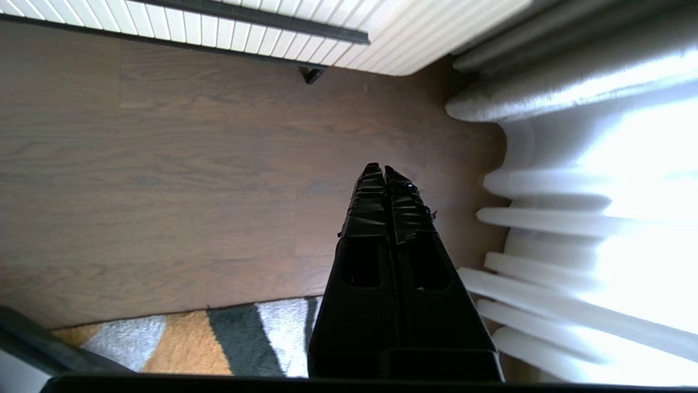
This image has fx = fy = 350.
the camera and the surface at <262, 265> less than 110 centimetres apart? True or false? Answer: true
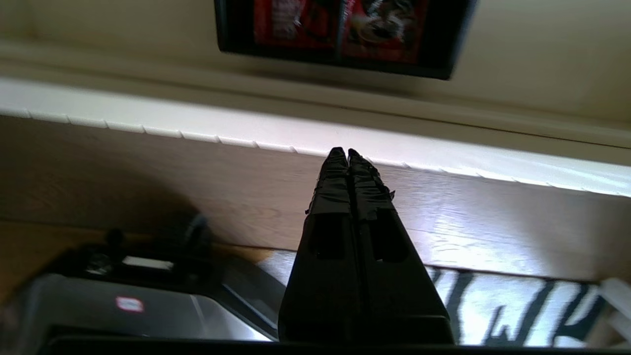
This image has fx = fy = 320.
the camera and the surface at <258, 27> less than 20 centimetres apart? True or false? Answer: false
